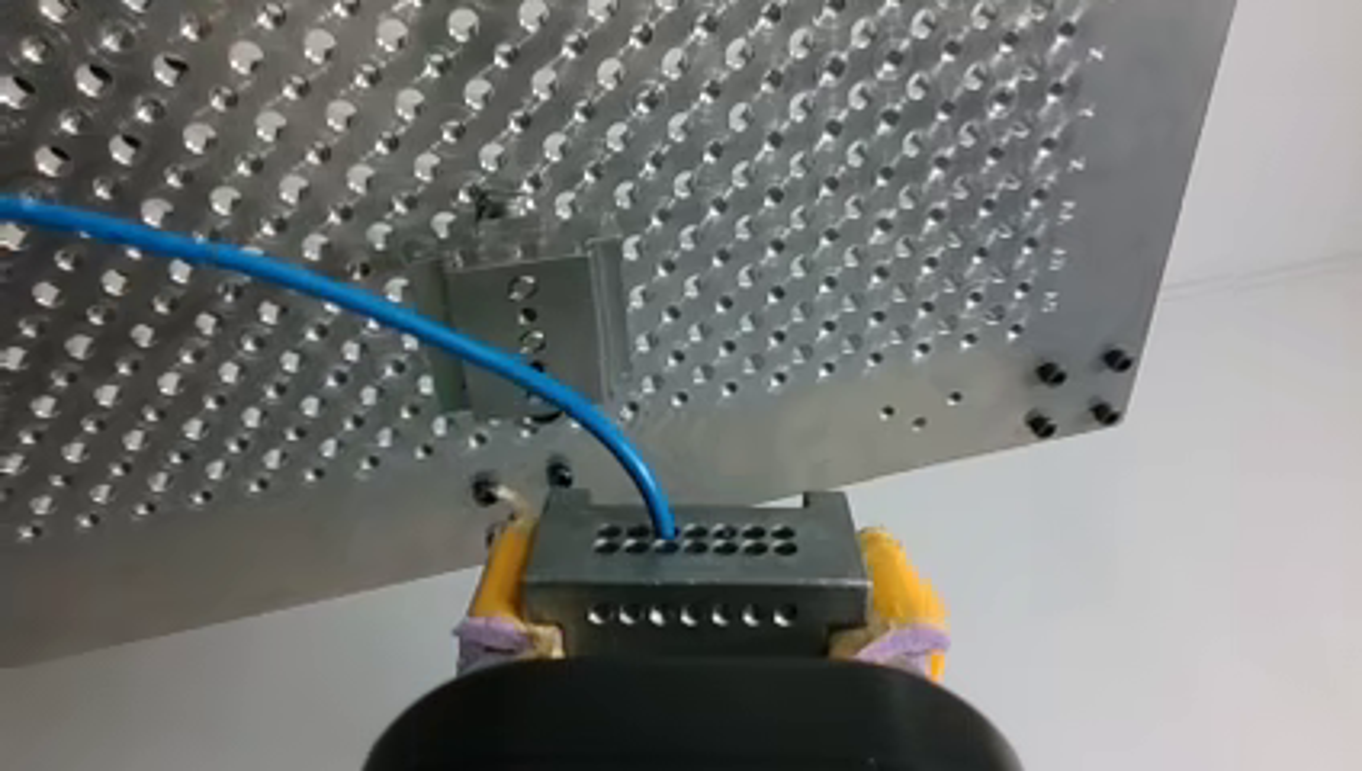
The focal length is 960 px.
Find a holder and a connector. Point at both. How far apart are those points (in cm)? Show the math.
Holder: pixel (566, 303), depth ~ 20.5 cm
Connector: pixel (692, 557), depth ~ 11.9 cm
Difference in the image plane ~ 4.9 cm
Depth difference = 20.5 - 11.9 = 8.6 cm
Straight-line distance = sqrt(difference in the image plane**2 + depth difference**2) = sqrt(4.9**2 + 8.6**2) = 9.9 cm
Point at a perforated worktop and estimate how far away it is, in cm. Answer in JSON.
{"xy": [836, 178], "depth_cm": 33.1}
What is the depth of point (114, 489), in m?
0.345
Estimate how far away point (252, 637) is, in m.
0.588
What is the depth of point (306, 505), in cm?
36.9
